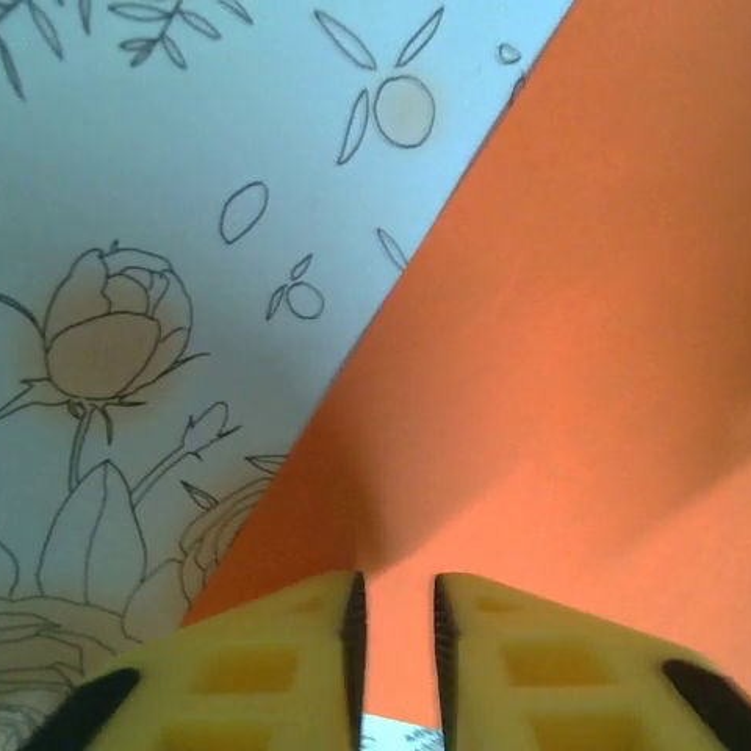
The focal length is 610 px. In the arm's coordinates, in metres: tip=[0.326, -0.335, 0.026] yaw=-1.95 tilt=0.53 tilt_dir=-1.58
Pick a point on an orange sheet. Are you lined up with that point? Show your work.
Orange sheet: at (607, 406)
Where the gripper would land: (377, 574)
Error right in the picture: about 0.049 m
Error up in the picture: about 0.021 m
Picture right, in the arm's axes = (cos(yaw), sin(yaw)) = (cos(-1.95), sin(-1.95)) = (-0.370, -0.929)
Picture up, in the arm's axes = (-sin(yaw), cos(yaw)) = (0.929, -0.370)
Move = error right * picture right + error up * picture up = 0.049 * (-0.370, -0.929) + 0.021 * (0.929, -0.370) = (0.001, -0.053) m
Goal = tip + move = (0.326, -0.335) + (0.001, -0.053) = (0.327, -0.388) m
Distance to move = sqrt(0.001^2 + (-0.053)^2) = 0.053 m
Lined up (within 0.02 m)? 0.053 >= 0.02, so no
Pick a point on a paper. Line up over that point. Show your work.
Paper: at (155, 207)
Where the gripper would land: (377, 574)
Error right in the picture: about -0.029 m
Error up in the picture: about 0.059 m
Picture right, in the arm's axes = (cos(yaw), sin(yaw)) = (cos(-1.95), sin(-1.95)) = (-0.370, -0.929)
Picture up, in the arm's axes = (-sin(yaw), cos(yaw)) = (0.929, -0.370)
Move = error right * picture right + error up * picture up = -0.029 * (-0.370, -0.929) + 0.059 * (0.929, -0.370) = (0.066, 0.005) m
Goal = tip + move = (0.326, -0.335) + (0.066, 0.005) = (0.392, -0.330) m
Distance to move = sqrt(0.066^2 + 0.005^2) = 0.066 m
Lined up before moving (within 0.02 m)? 0.066 >= 0.02, so no
